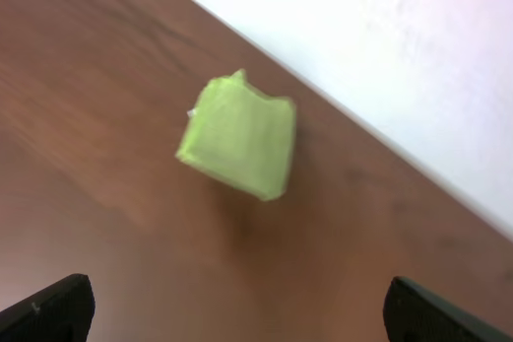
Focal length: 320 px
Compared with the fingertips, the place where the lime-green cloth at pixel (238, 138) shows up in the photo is higher.
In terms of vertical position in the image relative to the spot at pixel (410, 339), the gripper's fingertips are further up.
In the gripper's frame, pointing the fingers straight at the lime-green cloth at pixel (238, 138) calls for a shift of 0.004 metres right and 0.059 metres down.
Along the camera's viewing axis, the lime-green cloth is 0.397 metres out.
